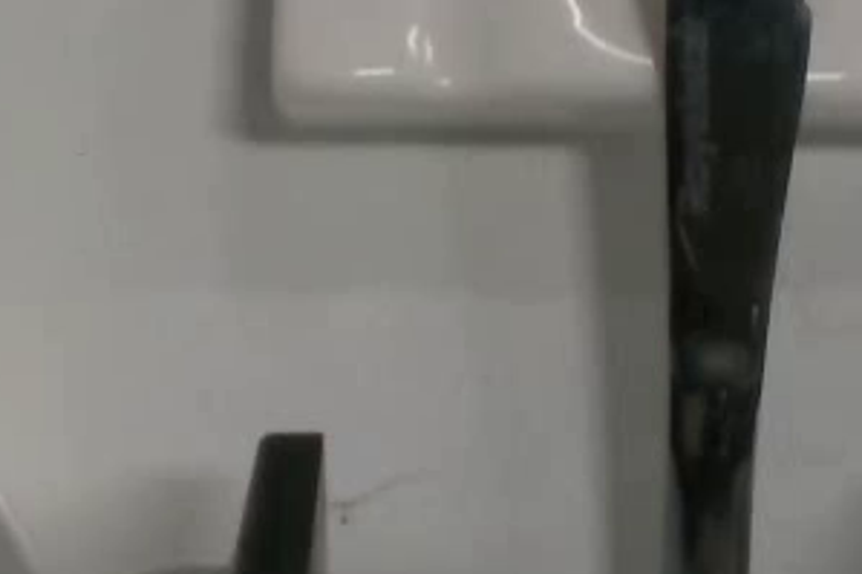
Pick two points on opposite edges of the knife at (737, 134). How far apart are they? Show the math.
True size ≈ 1.7 cm
Edge pixels: (667, 131), (797, 137)
Size in the image = sqrt((797 - 667)^2 + (137 - 131)^2) = 130 px
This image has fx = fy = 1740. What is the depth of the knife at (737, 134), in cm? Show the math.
Distance = focal length * true size / size in the image = 1740 * 1.7 / 130 = 22.8 cm
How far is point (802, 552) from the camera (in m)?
0.23
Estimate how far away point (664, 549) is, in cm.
23.0
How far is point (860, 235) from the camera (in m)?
0.24
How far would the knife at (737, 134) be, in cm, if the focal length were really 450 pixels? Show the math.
Distance = focal length * true size / size in the image = 450 * 1.7 / 130 = 5.9 cm
